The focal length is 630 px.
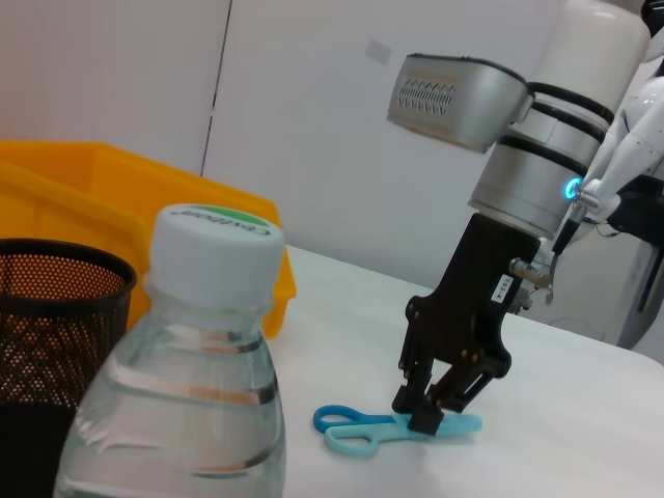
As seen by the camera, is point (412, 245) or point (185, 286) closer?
point (185, 286)

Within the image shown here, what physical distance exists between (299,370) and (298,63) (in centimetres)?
45.9

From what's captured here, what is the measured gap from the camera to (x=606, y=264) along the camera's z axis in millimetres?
2220

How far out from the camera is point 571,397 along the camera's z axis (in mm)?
558

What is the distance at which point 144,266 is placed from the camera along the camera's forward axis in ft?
1.180

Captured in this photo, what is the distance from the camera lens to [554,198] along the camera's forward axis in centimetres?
35.7

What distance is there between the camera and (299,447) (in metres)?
0.390

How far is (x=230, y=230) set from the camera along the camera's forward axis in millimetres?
149

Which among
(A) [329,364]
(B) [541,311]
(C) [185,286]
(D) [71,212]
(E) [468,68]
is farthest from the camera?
(B) [541,311]

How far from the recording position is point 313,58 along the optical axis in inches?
31.48

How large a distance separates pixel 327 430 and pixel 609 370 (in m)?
0.375

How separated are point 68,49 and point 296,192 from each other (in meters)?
0.366

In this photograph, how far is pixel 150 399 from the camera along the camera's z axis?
0.498 feet

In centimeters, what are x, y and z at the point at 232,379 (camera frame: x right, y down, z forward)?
(-2.3, 3.2, 15.8)

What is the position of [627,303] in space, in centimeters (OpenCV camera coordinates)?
(96.0, 16.5, 202.8)

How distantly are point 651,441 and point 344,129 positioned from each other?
1.617 feet

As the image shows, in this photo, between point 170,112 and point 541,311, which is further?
point 541,311

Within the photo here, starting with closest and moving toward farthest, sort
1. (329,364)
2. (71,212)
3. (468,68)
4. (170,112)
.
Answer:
1. (468,68)
2. (71,212)
3. (329,364)
4. (170,112)

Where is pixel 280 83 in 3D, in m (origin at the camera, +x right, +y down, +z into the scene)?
(-0.057, -0.217, 0.816)

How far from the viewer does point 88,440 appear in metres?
0.154

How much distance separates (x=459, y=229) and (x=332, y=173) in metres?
0.181

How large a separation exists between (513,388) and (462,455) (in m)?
0.144

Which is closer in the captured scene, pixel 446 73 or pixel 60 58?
pixel 446 73
